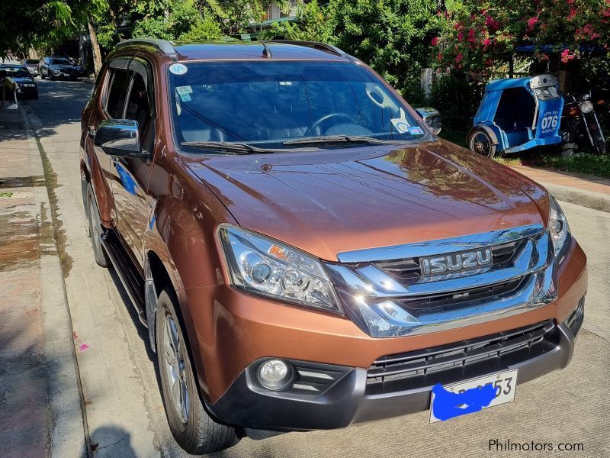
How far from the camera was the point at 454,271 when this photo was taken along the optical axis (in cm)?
243

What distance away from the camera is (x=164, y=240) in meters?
2.86

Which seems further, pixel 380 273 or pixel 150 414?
pixel 150 414

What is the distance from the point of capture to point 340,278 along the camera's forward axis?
7.59 ft

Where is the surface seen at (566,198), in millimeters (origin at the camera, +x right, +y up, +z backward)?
(3342, 395, -7953)

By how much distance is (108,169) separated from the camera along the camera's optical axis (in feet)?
14.5

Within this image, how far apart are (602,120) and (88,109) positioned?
349 inches

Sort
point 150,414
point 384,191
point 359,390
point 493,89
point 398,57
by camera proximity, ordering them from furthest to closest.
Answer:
point 398,57
point 493,89
point 150,414
point 384,191
point 359,390

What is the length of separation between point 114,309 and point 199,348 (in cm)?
252

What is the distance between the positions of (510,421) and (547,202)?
1133 millimetres

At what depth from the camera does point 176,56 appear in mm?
3805

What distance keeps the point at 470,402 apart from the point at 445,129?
11.5m

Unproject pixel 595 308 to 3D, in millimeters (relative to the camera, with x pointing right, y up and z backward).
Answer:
(2128, -583, -4547)

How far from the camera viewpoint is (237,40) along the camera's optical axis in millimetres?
4793

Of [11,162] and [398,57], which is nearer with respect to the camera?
[11,162]

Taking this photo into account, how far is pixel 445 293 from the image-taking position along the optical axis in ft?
7.90

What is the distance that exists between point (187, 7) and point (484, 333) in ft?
84.6

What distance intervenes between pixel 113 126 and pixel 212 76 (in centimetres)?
69

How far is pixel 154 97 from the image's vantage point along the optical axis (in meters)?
3.62

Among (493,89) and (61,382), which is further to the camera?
(493,89)

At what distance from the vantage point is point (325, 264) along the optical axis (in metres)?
2.33

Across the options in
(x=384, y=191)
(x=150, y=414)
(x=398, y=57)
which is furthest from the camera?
(x=398, y=57)

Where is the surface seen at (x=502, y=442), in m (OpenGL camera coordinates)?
(0.95, -1.03, -3.00)
